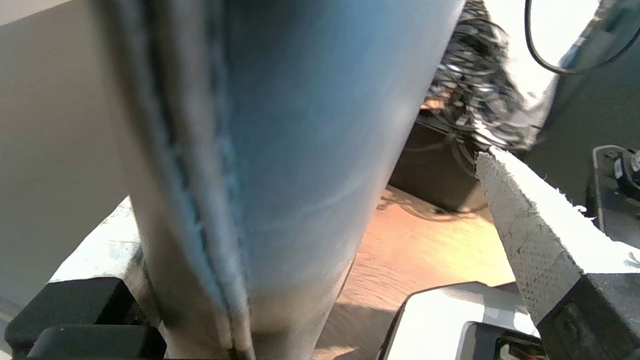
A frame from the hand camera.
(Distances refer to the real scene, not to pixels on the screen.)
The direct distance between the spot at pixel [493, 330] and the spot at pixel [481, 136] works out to 42.5 cm.
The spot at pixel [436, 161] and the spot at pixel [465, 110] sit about 15.3 cm from each other.
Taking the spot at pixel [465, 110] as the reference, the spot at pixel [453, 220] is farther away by 25.9 cm.
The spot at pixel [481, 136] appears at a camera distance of 80.2 cm.
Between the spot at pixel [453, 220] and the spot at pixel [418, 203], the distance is 13.3 cm.
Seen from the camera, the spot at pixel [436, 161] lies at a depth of 91.4 cm.
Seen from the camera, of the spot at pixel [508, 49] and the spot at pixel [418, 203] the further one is the spot at pixel [418, 203].
